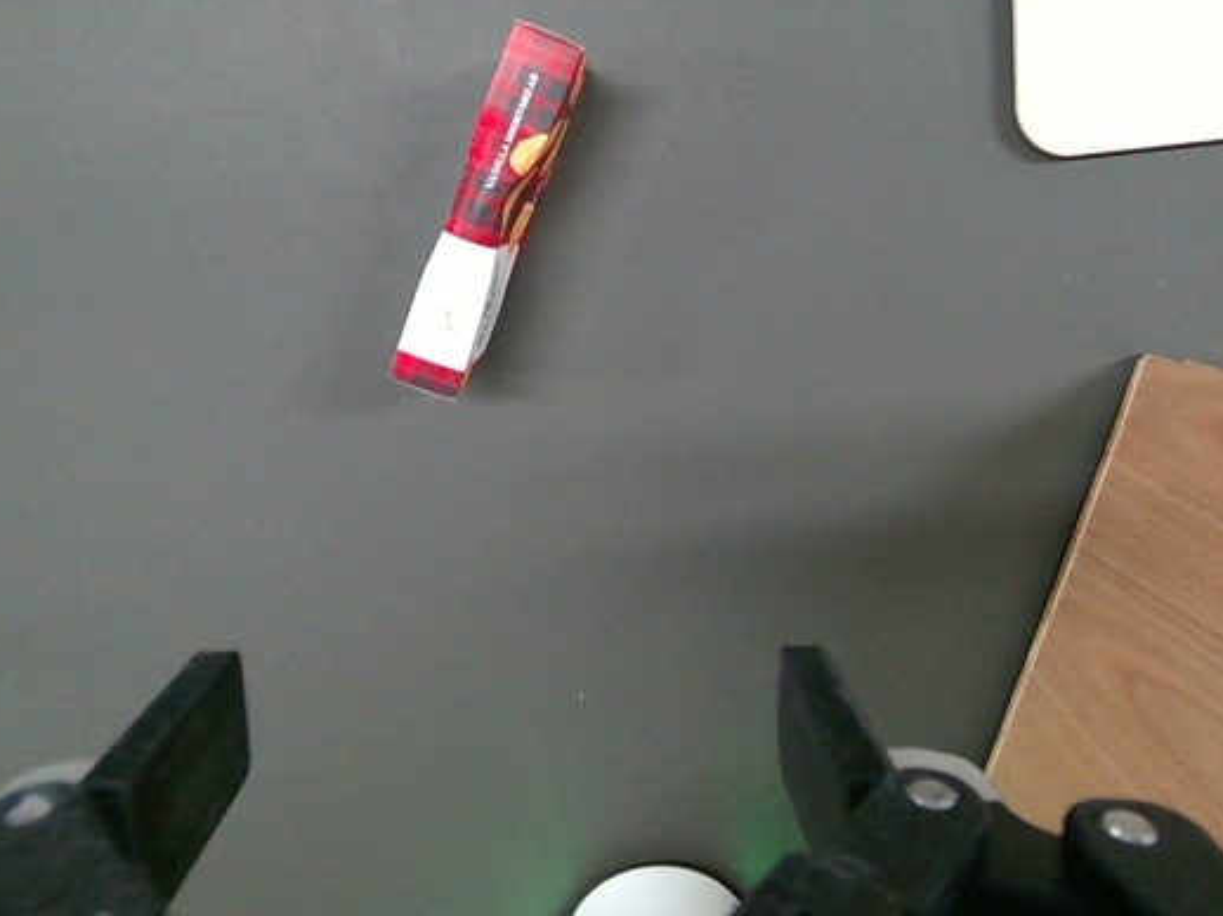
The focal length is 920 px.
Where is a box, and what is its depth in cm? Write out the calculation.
Pixel: (492, 208)
Edges: (426, 389), (554, 34)
Size in pixels = sqrt((554 - 426)**2 + (389 - 34)**2) = 377 px
True size ~ 20.7 cm
Depth = focal length * true size / size in pixels = 920 * 20.7 / 377 = 50.5 cm
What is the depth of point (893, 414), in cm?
62.1
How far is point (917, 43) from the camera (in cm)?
57.8
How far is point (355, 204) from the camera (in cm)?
60.1
